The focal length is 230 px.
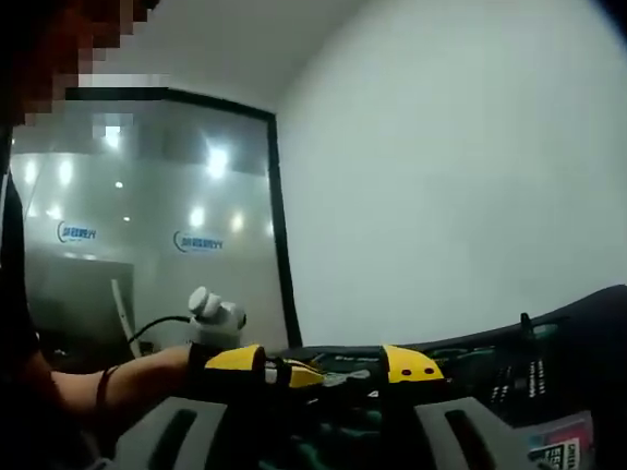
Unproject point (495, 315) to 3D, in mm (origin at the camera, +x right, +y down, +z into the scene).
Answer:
(438, 193, 403)

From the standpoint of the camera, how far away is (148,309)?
75.8 centimetres

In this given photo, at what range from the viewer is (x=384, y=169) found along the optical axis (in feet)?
2.426

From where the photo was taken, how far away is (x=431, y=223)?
58.8 centimetres

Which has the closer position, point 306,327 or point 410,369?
point 410,369

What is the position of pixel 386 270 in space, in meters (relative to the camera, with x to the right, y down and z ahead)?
(0.232, 0.114, 0.703)

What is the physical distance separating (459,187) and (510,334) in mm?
409

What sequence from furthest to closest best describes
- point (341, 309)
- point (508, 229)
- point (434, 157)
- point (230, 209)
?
point (230, 209) > point (341, 309) > point (434, 157) > point (508, 229)

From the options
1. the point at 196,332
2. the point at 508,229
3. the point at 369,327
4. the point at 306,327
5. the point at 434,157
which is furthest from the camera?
the point at 306,327

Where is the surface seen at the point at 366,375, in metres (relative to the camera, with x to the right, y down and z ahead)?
(0.079, 0.212, 0.294)

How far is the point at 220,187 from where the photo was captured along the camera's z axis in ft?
3.794

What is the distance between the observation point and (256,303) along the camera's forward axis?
1.053 metres

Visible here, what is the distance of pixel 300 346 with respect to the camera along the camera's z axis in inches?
40.74

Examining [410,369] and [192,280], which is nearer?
[410,369]

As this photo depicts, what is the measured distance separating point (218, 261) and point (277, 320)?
1.333ft

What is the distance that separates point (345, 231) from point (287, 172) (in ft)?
2.028

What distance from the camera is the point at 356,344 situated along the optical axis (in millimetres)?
769

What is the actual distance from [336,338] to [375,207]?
1.747 ft

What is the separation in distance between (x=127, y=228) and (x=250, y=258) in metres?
0.643

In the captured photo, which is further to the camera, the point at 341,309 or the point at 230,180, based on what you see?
the point at 230,180

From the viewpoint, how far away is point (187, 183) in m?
1.047

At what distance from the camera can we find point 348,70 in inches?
36.71

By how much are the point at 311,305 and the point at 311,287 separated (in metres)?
0.085
